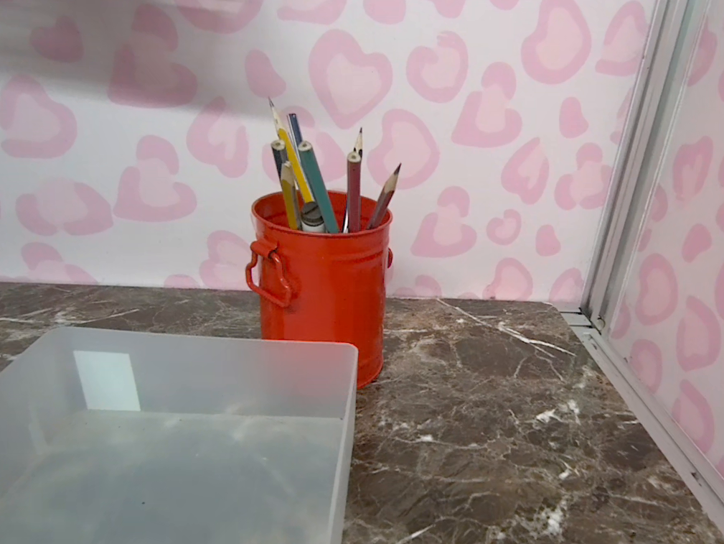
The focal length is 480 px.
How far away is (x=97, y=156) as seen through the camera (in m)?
0.49

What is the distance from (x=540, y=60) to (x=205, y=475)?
16.95 inches

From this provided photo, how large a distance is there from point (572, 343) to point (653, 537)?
203mm

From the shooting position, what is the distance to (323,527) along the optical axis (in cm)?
25.5

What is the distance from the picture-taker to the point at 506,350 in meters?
0.42

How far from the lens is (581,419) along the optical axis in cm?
33.2

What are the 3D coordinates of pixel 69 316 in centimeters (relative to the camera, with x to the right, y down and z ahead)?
(-22.7, 3.6, 44.4)

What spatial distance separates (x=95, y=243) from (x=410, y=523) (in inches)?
16.05

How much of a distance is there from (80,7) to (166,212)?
0.521ft

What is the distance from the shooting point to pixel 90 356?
0.31 metres

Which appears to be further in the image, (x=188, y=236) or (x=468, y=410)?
(x=188, y=236)

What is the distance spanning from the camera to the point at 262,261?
331mm

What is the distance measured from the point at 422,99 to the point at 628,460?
0.35 m

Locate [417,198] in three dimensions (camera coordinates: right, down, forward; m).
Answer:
(0.062, -0.070, 0.507)

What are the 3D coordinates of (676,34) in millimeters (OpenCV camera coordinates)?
(297, -209, 420)

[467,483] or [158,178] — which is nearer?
[467,483]

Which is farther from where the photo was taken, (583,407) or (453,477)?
(583,407)

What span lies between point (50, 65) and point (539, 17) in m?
0.42

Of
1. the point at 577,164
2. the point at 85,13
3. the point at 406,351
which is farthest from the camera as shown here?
the point at 577,164

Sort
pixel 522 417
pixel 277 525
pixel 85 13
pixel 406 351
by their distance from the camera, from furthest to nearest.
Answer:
pixel 85 13 > pixel 406 351 > pixel 522 417 > pixel 277 525

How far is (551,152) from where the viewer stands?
48.9 centimetres

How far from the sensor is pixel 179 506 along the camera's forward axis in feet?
0.89

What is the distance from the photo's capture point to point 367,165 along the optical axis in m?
0.50
